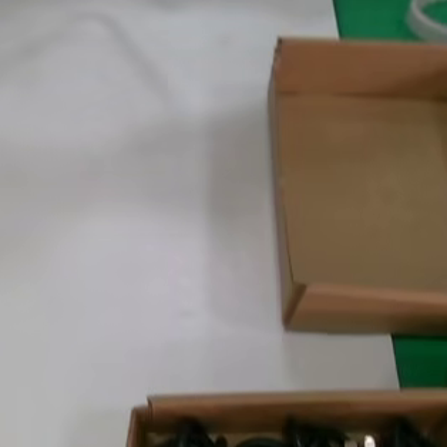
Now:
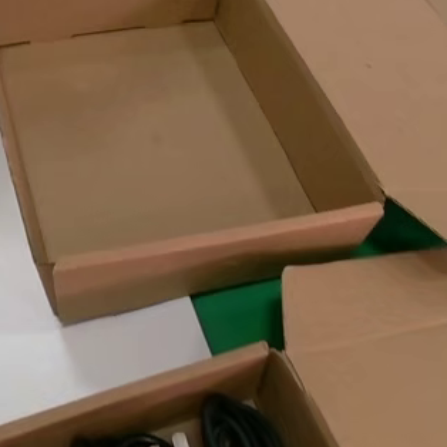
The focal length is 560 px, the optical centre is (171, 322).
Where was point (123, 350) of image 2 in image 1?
[328, 363]
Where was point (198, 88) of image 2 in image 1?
[435, 161]
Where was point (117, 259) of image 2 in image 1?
[355, 295]
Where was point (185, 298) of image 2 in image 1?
[387, 336]
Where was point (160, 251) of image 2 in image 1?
[389, 297]
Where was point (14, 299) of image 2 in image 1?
[251, 300]
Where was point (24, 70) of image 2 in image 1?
[292, 116]
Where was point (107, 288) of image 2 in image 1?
[335, 313]
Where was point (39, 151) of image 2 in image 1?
[292, 186]
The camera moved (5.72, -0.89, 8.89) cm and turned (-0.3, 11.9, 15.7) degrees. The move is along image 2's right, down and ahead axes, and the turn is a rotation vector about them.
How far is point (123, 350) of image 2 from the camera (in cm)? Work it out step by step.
In image 1: (328, 363)
Lens distortion: small
With the camera's turn undone = (328, 363) rotated by (0.3, -11.9, -15.7) degrees = (214, 332)
Shift in x = 214 − 123 = 91 px
Pixels from centre = 214 − 171 = 43 px
Depth = (focal length × move right − pixels from centre × move ahead) / shift = (560 × 5.72 − 43 × 8.89) / 91 = (3203.2 − 382.27) / 91 = 2820.93 / 91 = 31.0 cm
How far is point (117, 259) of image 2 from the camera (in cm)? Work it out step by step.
In image 1: (355, 295)
Lens distortion: small
With the camera's turn undone = (355, 295) rotated by (0.3, -11.9, -15.7) degrees = (220, 262)
Shift in x = 220 − 117 = 103 px
Pixels from centre = 220 − 171 = 49 px
Depth = (focal length × move right − pixels from centre × move ahead) / shift = (560 × 5.72 − 49 × 8.89) / 103 = (3203.2 − 435.61) / 103 = 2767.59 / 103 = 26.9 cm
